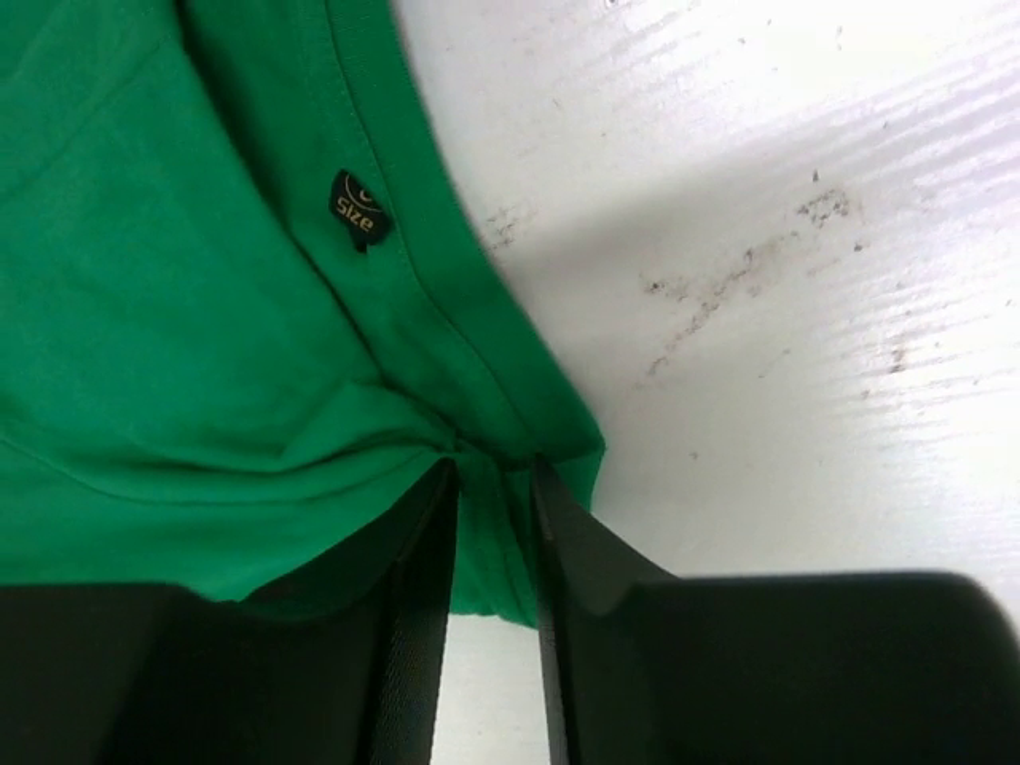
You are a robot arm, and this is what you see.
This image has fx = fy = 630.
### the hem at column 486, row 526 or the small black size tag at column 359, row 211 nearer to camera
small black size tag

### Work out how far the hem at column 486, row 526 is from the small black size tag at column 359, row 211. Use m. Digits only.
0.087

